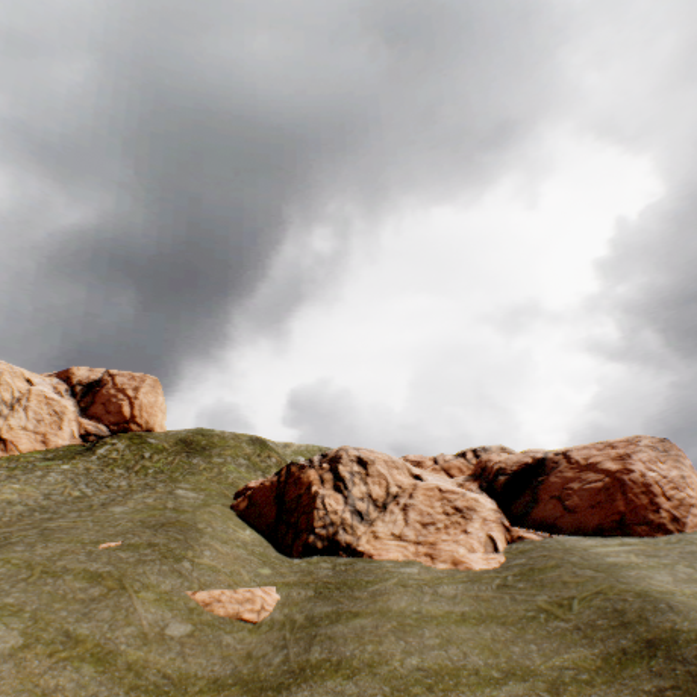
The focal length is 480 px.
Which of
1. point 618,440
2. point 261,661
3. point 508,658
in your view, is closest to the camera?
point 508,658

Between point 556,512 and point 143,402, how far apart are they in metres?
44.1

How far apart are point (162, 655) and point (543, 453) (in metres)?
22.2

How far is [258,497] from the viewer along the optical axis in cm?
2747

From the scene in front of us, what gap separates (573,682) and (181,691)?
8375 mm

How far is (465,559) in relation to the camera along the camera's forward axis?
18.1 metres

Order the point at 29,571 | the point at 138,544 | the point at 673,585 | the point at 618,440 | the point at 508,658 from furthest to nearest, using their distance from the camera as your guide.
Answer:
the point at 618,440 > the point at 138,544 > the point at 29,571 > the point at 673,585 > the point at 508,658

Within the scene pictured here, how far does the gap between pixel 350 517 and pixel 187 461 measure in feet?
69.9

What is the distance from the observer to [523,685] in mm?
9227

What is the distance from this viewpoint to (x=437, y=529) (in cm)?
2178

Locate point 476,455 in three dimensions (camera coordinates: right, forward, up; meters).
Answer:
(12.73, 48.38, -11.16)

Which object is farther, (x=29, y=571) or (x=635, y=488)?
(x=635, y=488)

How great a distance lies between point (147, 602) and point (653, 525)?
64.5 ft

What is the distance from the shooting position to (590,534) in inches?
827

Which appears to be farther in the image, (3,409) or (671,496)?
(3,409)

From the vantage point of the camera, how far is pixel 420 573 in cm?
1720

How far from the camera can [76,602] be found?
44.2 ft

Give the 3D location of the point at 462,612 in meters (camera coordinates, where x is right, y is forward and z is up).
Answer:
(3.22, 13.22, -7.60)

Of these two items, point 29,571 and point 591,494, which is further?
point 591,494

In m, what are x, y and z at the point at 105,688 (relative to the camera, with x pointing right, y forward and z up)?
(-5.59, 10.17, -7.87)

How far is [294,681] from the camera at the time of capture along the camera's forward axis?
389 inches

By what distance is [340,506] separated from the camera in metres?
23.9

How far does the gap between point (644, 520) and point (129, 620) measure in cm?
1997
